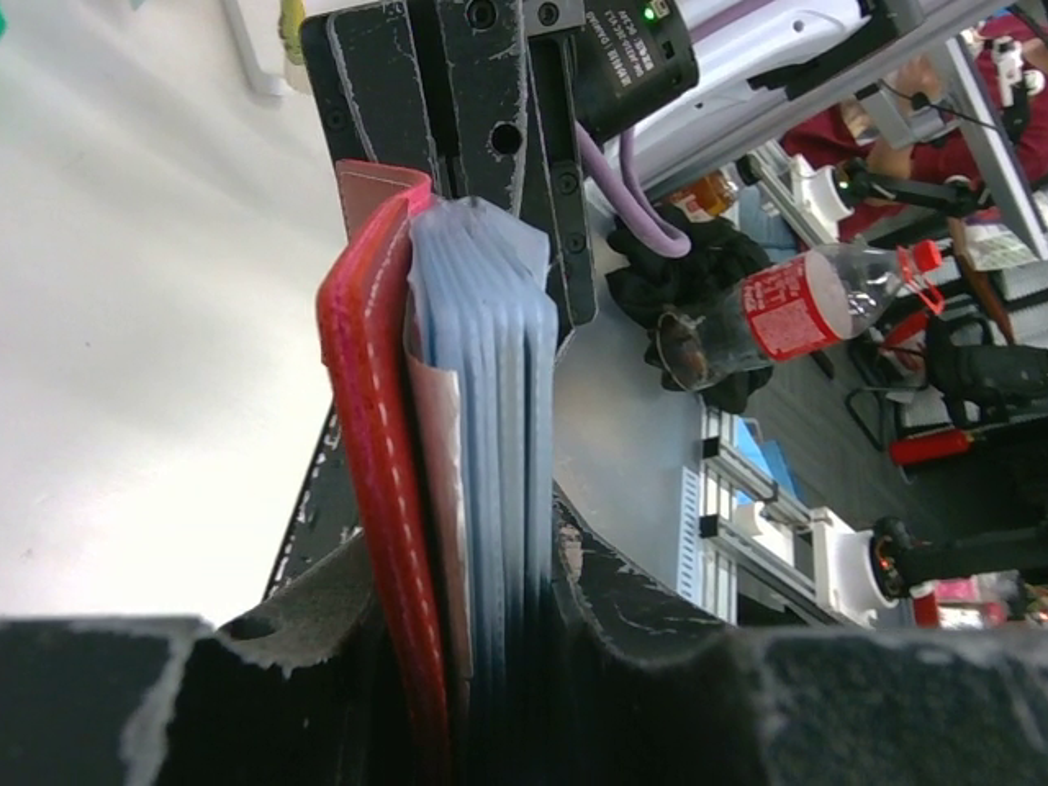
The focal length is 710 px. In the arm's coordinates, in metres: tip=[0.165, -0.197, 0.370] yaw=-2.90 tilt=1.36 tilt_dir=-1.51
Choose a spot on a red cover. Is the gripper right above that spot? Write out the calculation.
Red cover: pixel (365, 410)
Going straight down, the gripper lands at: (77, 623)
Offset right in the picture ≈ -0.061 m, ignoring height (the point only appears right of the landing spot because of the viewpoint)
Offset up in the picture ≈ -0.018 m, ignoring height (the point only appears above the landing spot because of the viewpoint)
Picture right, in the arm's axes = (cos(yaw), sin(yaw)) = (cos(-2.90), sin(-2.90)) = (-0.971, -0.239)
Picture up, in the arm's axes = (-sin(yaw), cos(yaw)) = (0.239, -0.971)
Move = offset right * picture right + offset up * picture up = -0.061 * (-0.971, -0.239) + (-0.018) * (0.239, -0.971) = (0.055, 0.032) m
Target = tip + move = (0.165, -0.197) + (0.055, 0.032) = (0.220, -0.165) m
Distance to move = sqrt(0.055^2 + 0.032^2) = 0.064 m
Lined up (within 0.02 m)? 0.064 >= 0.02, so no
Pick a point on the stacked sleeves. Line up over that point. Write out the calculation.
Stacked sleeves: pixel (490, 393)
Going straight down, the gripper lands at: (77, 623)
Offset right in the picture ≈ -0.049 m, ignoring height (the point only appears right of the landing spot because of the viewpoint)
Offset up in the picture ≈ -0.014 m, ignoring height (the point only appears above the landing spot because of the viewpoint)
Picture right, in the arm's axes = (cos(yaw), sin(yaw)) = (cos(-2.90), sin(-2.90)) = (-0.971, -0.239)
Picture up, in the arm's axes = (-sin(yaw), cos(yaw)) = (0.239, -0.971)
Move = offset right * picture right + offset up * picture up = -0.049 * (-0.971, -0.239) + (-0.014) * (0.239, -0.971) = (0.044, 0.025) m
Target = tip + move = (0.165, -0.197) + (0.044, 0.025) = (0.209, -0.172) m
Distance to move = sqrt(0.044^2 + 0.025^2) = 0.051 m
Lined up before the move (within 0.02 m)? 0.051 >= 0.02, so no
